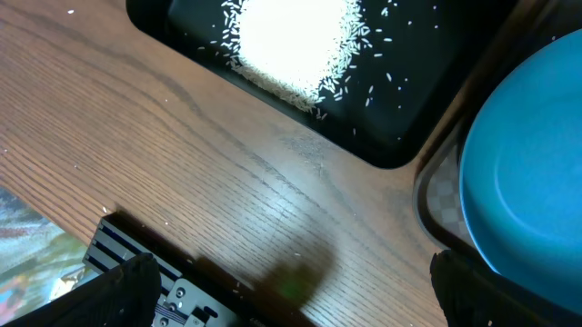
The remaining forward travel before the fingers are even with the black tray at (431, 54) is 7 in.
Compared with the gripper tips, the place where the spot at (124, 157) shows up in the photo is higher.
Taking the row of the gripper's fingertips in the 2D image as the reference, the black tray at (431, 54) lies above it.
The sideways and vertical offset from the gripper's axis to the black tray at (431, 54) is 4 in right and 2 in up.
